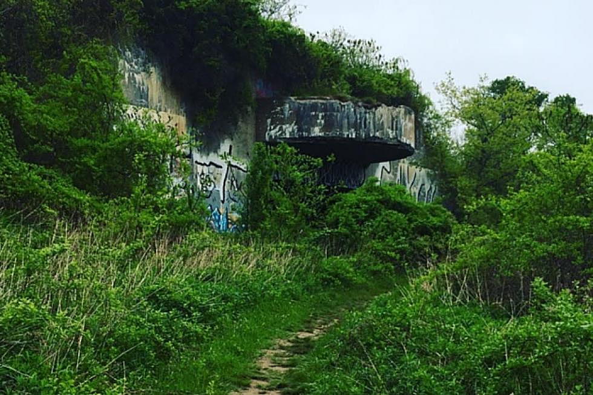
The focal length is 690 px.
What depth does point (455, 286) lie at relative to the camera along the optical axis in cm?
1001

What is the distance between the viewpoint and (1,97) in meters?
12.3

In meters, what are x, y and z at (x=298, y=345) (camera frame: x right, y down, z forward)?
(0.02, 1.88, 8.73)

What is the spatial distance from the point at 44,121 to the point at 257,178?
5.65 metres

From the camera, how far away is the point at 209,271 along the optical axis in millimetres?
10438

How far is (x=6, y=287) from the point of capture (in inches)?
247

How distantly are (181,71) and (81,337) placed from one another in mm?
13798

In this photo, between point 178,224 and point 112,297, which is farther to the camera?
point 178,224

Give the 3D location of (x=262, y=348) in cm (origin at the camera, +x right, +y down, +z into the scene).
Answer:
(-41, 184, 838)

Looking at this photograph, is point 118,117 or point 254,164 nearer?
point 118,117

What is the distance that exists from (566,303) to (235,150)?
1566cm

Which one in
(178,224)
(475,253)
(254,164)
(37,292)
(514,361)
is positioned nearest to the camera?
(514,361)

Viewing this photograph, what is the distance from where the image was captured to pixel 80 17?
1599 centimetres

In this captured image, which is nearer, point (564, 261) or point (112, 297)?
point (112, 297)

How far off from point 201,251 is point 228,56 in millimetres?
9362

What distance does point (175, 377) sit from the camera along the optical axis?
6.39 m

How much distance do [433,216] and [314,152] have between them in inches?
194

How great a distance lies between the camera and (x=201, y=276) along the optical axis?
10.1 meters

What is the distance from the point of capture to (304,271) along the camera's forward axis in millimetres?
13977

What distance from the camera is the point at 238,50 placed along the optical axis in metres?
19.4

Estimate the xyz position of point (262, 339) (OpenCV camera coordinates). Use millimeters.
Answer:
(-432, 1795, 8680)

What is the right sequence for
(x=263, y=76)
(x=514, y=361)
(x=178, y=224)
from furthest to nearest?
(x=263, y=76) → (x=178, y=224) → (x=514, y=361)

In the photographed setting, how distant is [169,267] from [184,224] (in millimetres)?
3092
